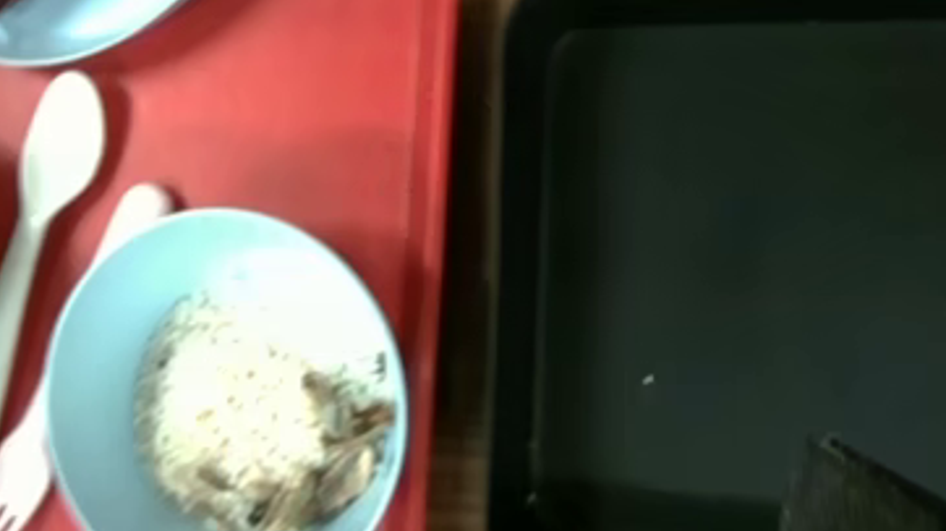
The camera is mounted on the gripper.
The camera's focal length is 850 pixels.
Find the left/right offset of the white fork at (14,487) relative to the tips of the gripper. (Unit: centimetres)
From here, 13.7 cm left.
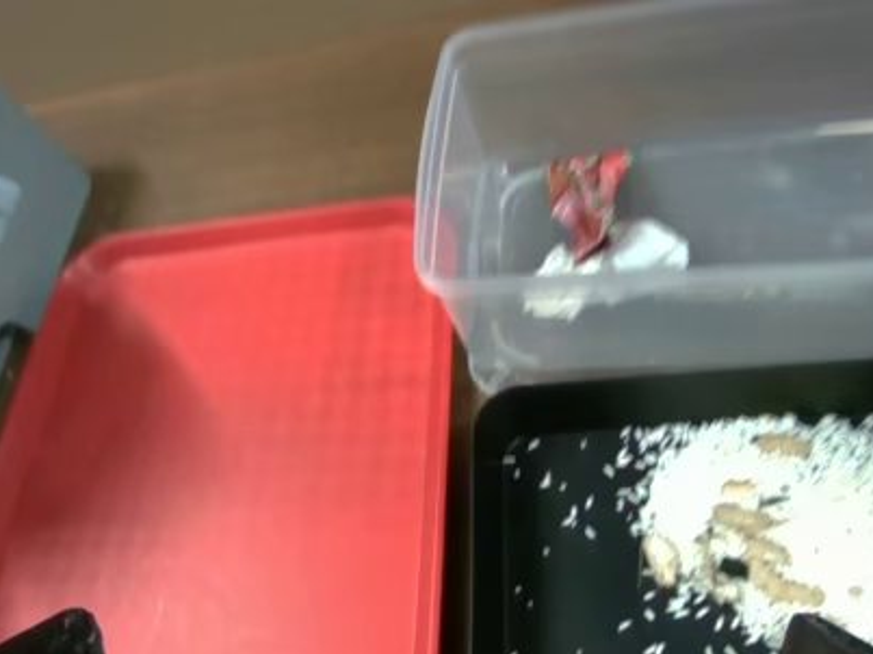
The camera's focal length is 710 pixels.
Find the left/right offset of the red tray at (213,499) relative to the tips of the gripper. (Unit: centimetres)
From here, 13.3 cm left.
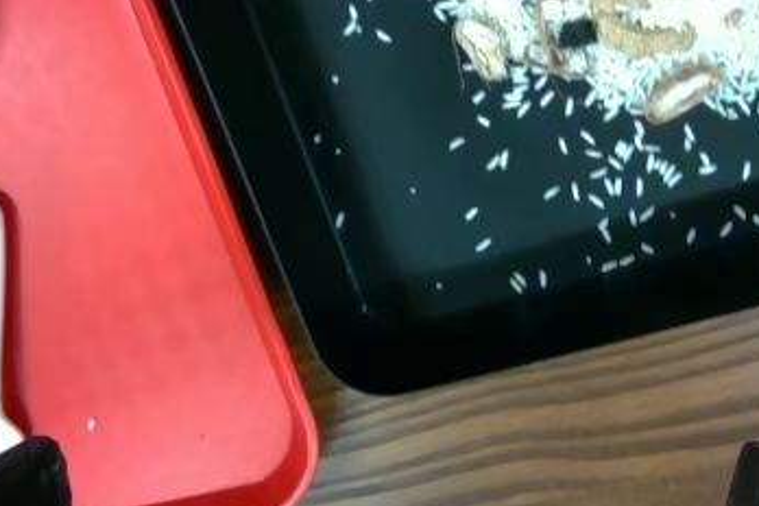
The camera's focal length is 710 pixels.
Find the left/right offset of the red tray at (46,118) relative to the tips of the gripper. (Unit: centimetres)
From here, 14.1 cm left.
